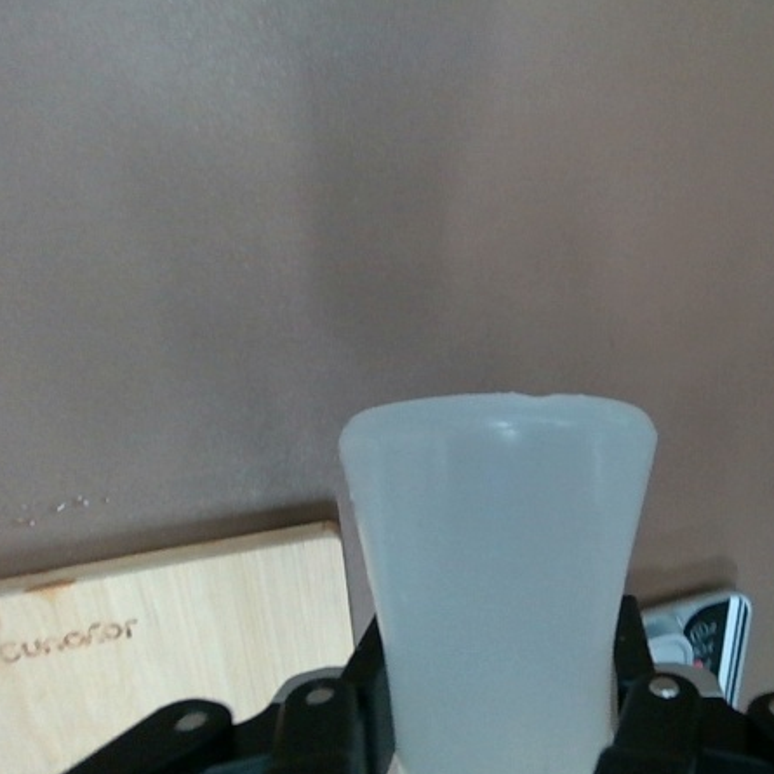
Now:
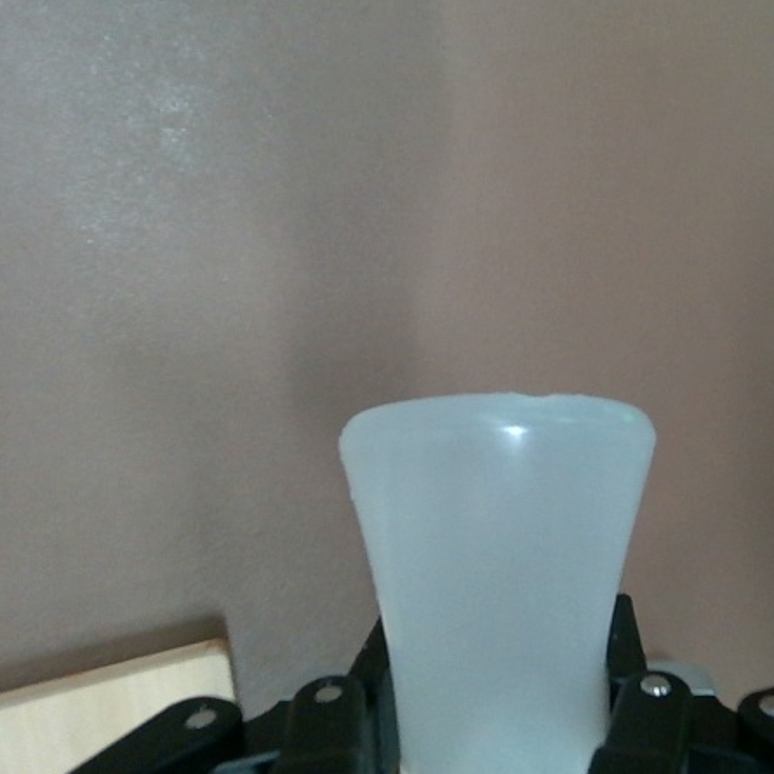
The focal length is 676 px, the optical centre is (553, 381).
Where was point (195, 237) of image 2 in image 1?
[320, 128]
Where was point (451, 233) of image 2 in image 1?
[581, 135]
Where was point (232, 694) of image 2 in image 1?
[344, 571]
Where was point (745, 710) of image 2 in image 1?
on the gripper
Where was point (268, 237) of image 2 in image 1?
[394, 131]
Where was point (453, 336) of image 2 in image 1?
[571, 246]
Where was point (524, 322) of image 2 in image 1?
[644, 235]
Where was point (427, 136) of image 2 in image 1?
[567, 21]
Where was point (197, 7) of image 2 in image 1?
out of view
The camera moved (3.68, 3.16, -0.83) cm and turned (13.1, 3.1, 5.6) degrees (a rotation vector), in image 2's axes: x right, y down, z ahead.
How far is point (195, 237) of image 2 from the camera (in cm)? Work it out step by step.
Match in image 1: (320, 128)
Lens distortion: small
With the camera's turn undone = (320, 128) rotated by (-13.1, -3.1, -5.6) degrees = (276, 314)
Disparity in x = 276 - 195 = 81 px
Pixels from centre = 276 - 553 = -277 px
Depth = (focal length * move right - pixels from centre * move ahead) / disparity = (676 * 3.68 - (-277) * (-0.83)) / 81 = (2487.68 - 229.91) / 81 = 2257.77 / 81 = 27.9 cm
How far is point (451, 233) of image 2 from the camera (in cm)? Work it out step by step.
Match in image 1: (581, 135)
Lens distortion: small
With the camera's turn undone = (581, 135) rotated by (-13.1, -3.1, -5.6) degrees = (528, 299)
Disparity in x = 528 - 451 = 77 px
Pixels from centre = 528 - 553 = -25 px
Depth = (focal length * move right - pixels from centre * move ahead) / disparity = (676 * 3.68 - (-25) * (-0.83)) / 77 = (2487.68 - 20.75) / 77 = 2466.93 / 77 = 32.0 cm
